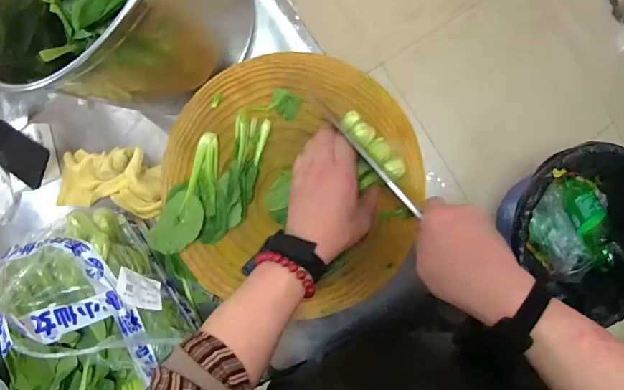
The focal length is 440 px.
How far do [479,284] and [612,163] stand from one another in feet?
2.597

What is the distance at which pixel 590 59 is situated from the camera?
125.6 centimetres

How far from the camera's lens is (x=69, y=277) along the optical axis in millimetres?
550

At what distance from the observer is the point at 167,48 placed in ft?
1.854

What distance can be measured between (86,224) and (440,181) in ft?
3.559

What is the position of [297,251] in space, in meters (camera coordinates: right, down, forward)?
(-0.014, 0.056, 0.436)

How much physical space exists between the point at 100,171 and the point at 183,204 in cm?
17.9

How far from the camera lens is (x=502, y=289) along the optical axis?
1.081 feet

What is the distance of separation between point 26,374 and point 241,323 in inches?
15.61

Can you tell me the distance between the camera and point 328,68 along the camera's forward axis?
0.532 metres

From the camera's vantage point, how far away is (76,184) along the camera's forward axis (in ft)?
2.152

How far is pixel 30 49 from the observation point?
0.557m

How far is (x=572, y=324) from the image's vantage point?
29.9cm

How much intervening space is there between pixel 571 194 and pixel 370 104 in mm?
888

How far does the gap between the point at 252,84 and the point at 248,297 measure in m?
0.283

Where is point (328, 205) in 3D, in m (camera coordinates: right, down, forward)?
(0.017, 0.011, 0.455)

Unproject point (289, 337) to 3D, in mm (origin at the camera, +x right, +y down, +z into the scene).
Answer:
(-32, 216, 641)

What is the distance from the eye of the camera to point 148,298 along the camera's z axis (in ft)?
1.835
